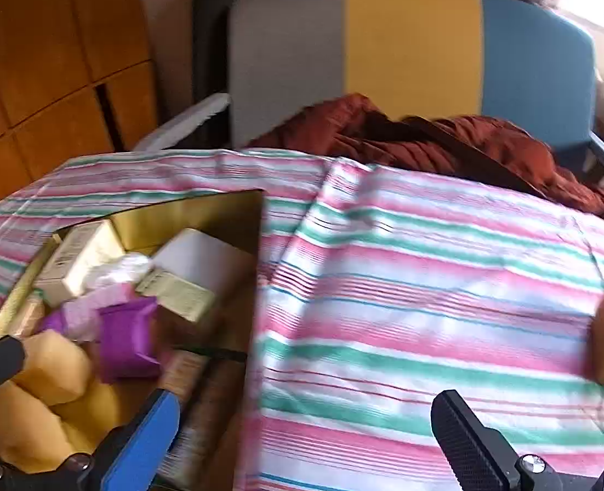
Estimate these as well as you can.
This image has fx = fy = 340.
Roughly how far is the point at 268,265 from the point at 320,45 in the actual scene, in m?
I get 0.822 m.

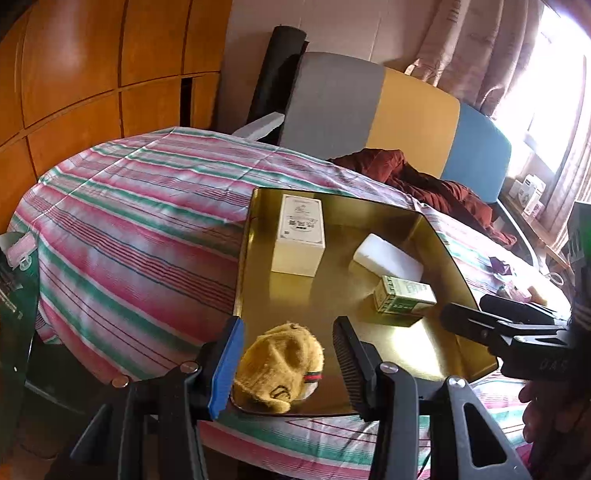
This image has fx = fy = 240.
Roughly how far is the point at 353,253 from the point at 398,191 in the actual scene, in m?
I get 0.293 m.

